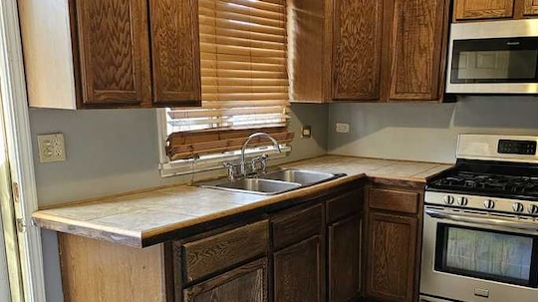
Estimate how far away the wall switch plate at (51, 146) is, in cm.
232.8
